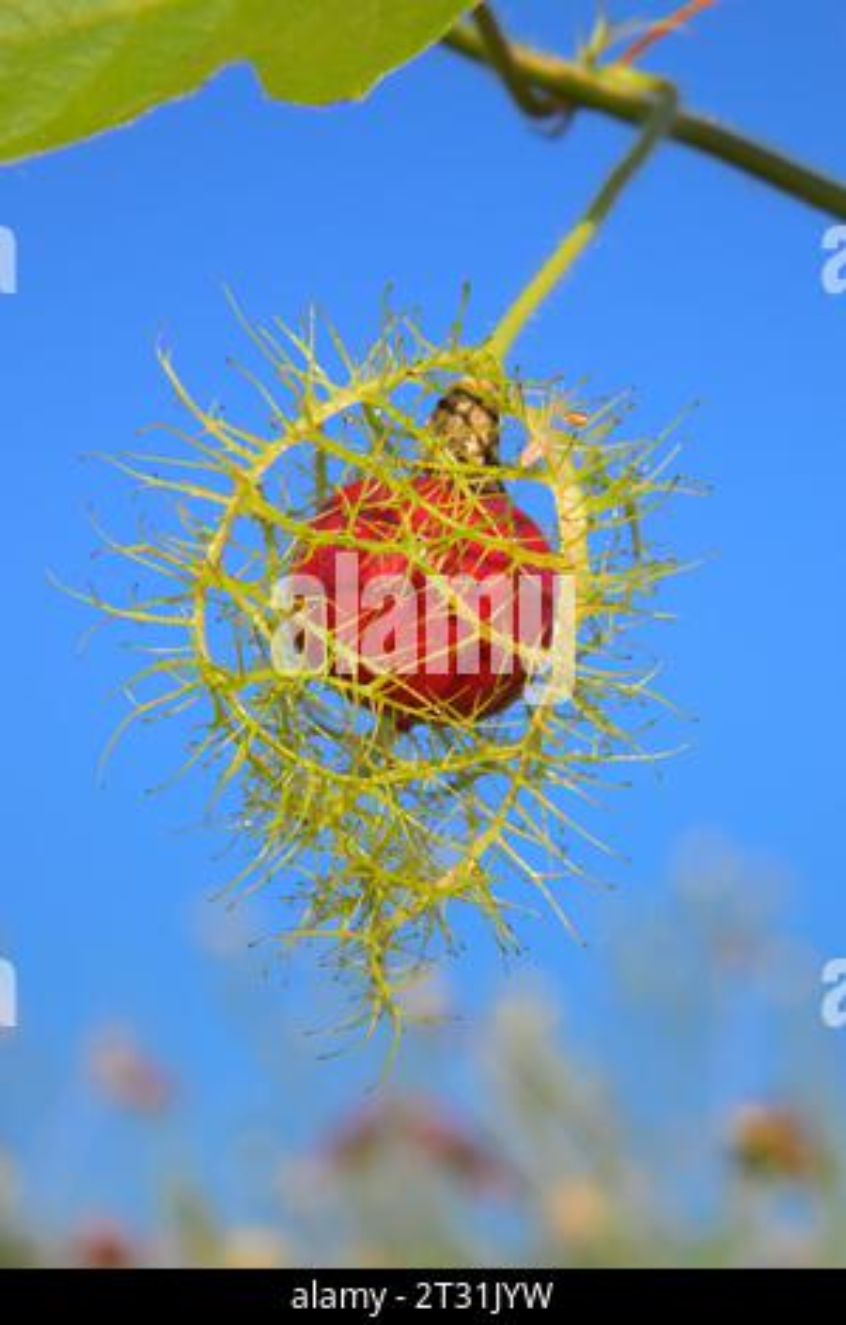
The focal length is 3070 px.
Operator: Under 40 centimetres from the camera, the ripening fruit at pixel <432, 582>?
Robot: yep
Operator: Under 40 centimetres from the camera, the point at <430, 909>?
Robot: yep
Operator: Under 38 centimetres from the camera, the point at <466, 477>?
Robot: yep
